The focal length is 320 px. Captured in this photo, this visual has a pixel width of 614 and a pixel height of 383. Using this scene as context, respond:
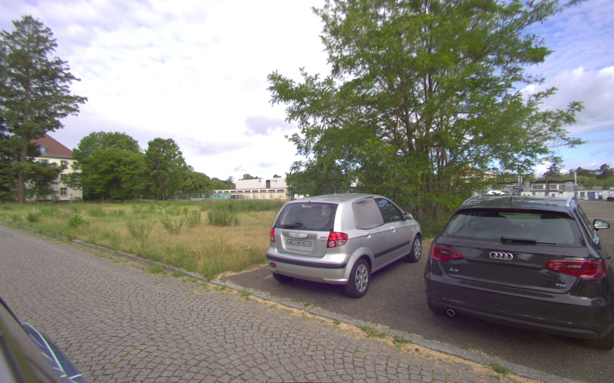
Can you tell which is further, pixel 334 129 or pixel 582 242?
pixel 334 129

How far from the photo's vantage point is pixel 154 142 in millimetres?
54952

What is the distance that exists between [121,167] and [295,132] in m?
59.1

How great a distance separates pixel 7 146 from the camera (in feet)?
158

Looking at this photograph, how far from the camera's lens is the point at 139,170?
6235 centimetres

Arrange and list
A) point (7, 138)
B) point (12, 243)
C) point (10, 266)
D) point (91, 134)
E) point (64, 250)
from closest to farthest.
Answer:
point (10, 266) → point (64, 250) → point (12, 243) → point (7, 138) → point (91, 134)

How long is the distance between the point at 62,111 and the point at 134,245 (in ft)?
192

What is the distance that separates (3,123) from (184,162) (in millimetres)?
26613

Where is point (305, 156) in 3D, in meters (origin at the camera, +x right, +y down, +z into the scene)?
(0.13, -1.23, 12.05)

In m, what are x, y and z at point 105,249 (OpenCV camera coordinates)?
(-5.70, 1.68, 9.23)

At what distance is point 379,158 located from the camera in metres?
8.16

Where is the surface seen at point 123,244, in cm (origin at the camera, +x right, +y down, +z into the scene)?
(-510, 152, 913)

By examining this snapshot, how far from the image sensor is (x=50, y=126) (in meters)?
49.5

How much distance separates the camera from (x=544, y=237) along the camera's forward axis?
2.78 m

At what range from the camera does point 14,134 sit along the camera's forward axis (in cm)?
4802

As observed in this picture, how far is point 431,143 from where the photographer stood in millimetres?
10993

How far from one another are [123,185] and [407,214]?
64.9 metres

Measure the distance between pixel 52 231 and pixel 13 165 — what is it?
148ft

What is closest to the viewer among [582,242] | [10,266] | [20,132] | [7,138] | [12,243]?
[582,242]

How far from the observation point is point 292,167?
397 inches

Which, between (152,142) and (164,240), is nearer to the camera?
(164,240)

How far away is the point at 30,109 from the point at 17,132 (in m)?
4.23

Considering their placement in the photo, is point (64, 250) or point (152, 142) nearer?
point (64, 250)
